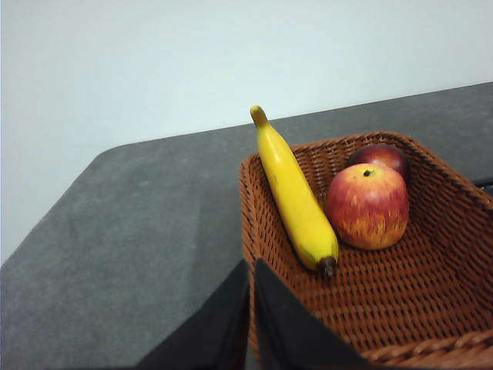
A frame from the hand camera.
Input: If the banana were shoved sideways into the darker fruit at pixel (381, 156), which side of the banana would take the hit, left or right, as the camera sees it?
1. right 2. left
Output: 1
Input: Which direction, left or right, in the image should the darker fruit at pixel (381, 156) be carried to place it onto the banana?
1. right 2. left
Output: 2
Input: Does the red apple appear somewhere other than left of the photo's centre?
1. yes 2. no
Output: 1
